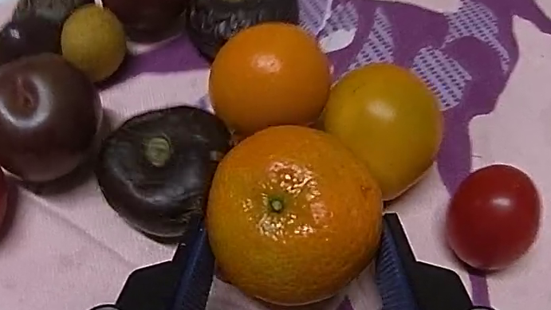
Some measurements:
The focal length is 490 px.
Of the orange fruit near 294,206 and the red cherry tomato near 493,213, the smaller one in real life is the red cherry tomato.
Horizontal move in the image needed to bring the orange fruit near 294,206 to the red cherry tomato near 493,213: right.
